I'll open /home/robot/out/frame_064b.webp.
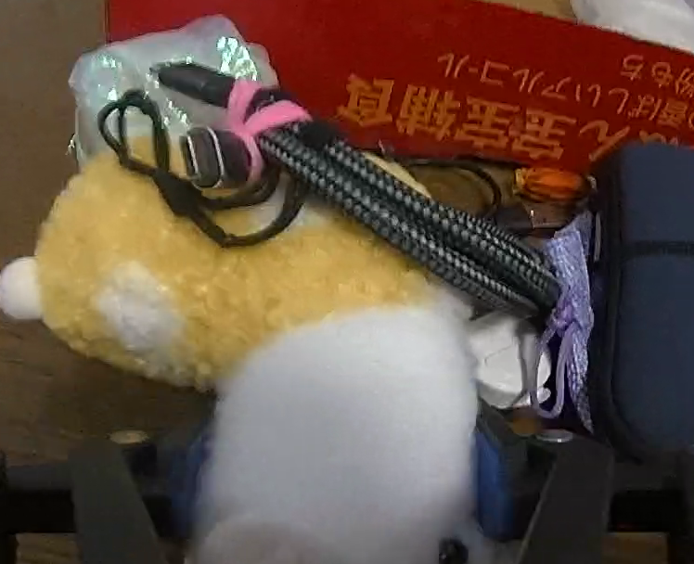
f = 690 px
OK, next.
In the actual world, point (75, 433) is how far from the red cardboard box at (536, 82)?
Around 0.187 m.
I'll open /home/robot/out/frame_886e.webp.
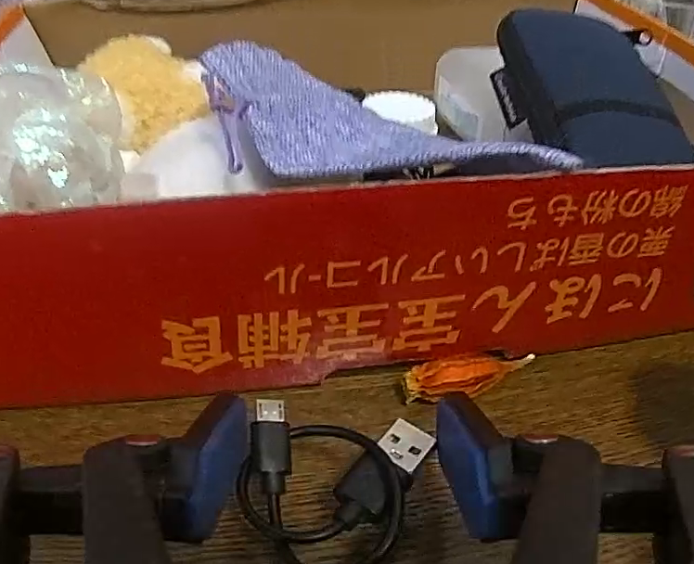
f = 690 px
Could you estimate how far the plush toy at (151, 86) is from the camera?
Around 0.263 m.
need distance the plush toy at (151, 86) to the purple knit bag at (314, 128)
Around 0.072 m.
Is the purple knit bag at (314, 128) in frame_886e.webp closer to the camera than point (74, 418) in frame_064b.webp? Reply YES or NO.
NO.
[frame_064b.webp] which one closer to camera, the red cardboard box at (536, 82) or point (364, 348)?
Point (364, 348).
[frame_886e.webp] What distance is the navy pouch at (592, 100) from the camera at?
Around 0.247 m.
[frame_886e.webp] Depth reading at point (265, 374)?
Around 0.203 m.
